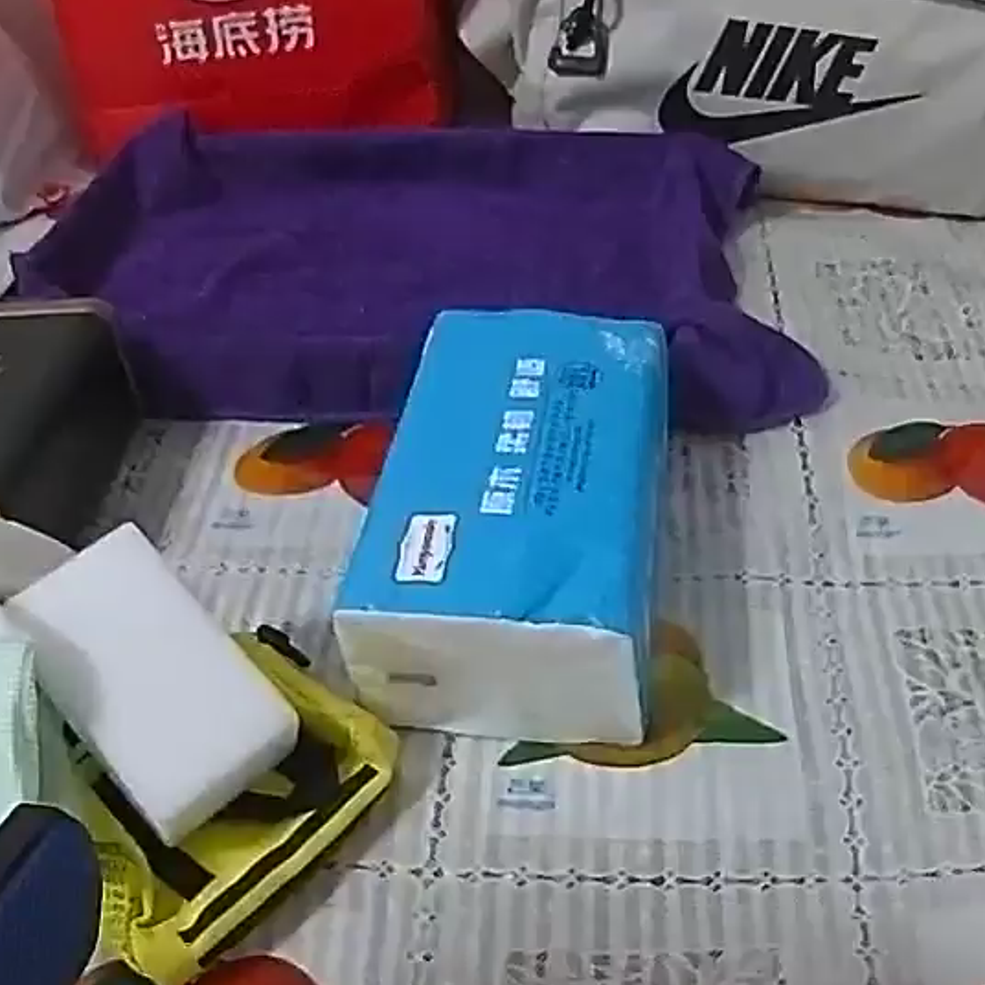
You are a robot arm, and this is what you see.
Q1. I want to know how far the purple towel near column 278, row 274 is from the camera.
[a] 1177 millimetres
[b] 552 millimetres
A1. b

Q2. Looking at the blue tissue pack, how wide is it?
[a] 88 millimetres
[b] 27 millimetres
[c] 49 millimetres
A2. a

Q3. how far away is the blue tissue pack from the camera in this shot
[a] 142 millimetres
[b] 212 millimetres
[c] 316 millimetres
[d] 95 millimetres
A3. c

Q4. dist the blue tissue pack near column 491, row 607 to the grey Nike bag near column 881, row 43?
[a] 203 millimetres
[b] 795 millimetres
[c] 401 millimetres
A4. c

